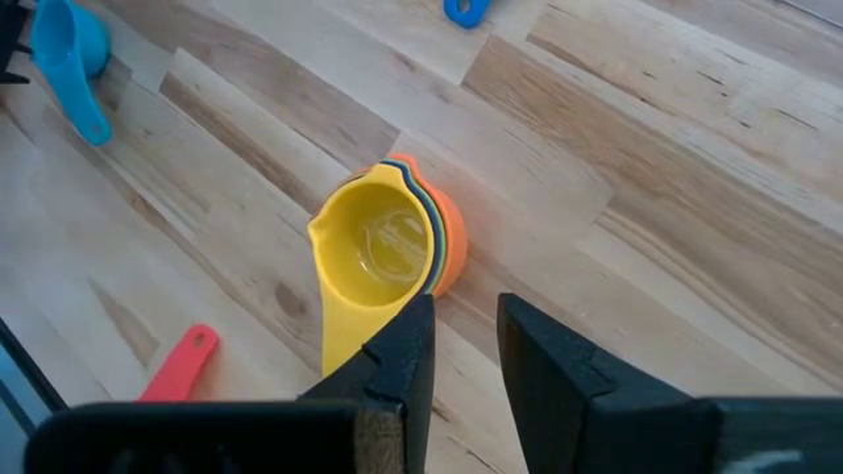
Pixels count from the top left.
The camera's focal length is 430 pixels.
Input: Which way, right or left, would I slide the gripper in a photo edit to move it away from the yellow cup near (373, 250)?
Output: Right
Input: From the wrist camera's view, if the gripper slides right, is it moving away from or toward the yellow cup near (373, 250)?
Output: Away from
